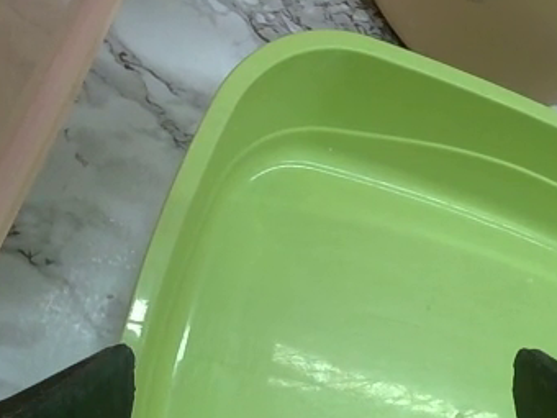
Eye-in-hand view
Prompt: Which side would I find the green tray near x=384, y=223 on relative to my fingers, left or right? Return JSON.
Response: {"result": "right"}

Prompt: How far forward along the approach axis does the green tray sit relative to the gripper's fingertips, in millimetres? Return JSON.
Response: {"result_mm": 162}

